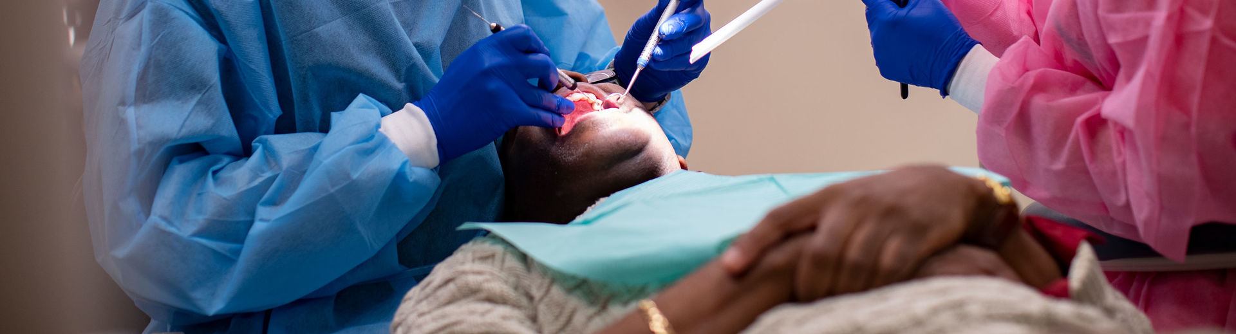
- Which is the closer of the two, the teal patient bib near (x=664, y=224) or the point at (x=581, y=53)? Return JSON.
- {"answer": "teal patient bib near (x=664, y=224)"}
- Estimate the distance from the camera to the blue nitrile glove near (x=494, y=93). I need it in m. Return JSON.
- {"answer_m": 0.765}
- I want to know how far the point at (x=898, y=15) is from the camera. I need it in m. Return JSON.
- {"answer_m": 0.856}
